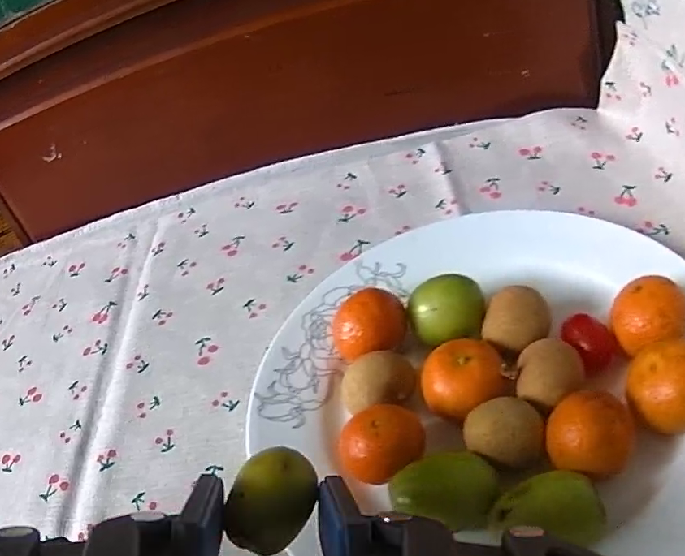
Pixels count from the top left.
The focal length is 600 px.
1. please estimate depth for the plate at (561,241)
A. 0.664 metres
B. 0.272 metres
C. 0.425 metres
B. 0.272 metres
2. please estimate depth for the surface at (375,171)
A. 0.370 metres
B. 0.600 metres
A. 0.370 metres
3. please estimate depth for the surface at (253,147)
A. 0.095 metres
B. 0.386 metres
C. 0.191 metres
B. 0.386 metres
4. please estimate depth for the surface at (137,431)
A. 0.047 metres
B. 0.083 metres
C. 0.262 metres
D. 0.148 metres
C. 0.262 metres
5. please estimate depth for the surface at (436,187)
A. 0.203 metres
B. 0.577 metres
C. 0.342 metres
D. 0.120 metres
C. 0.342 metres
